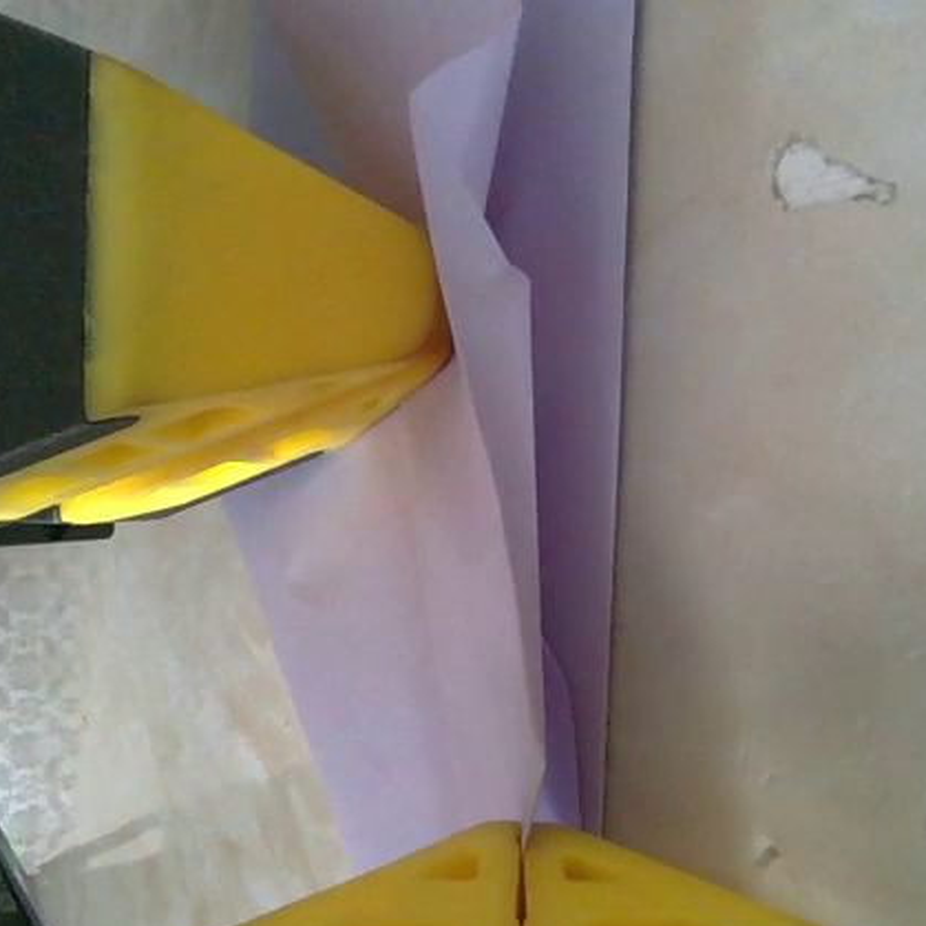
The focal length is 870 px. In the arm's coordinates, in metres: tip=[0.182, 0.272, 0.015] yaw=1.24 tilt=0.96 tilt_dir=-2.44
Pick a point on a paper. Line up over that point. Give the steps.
Paper: pixel (405, 564)
Going straight down, the gripper lands at: (585, 849)
Error right in the picture ~ -0.034 m
Error up in the picture ~ 0.032 m
Picture right, in the arm's axes = (cos(yaw), sin(yaw)) = (cos(1.24), sin(1.24)) = (0.325, 0.946)
Picture up, in the arm's axes = (-sin(yaw), cos(yaw)) = (-0.946, 0.325)
Move = error right * picture right + error up * picture up = -0.034 * (0.325, 0.946) + 0.032 * (-0.946, 0.325) = (-0.041, -0.022) m
Goal = tip + move = (0.182, 0.272) + (-0.041, -0.022) = (0.141, 0.250) m
Length of the move = sqrt((-0.041)**2 + (-0.022)**2) = 0.047 m
Lined up already (within 0.02 m)? 0.047 >= 0.02, so no
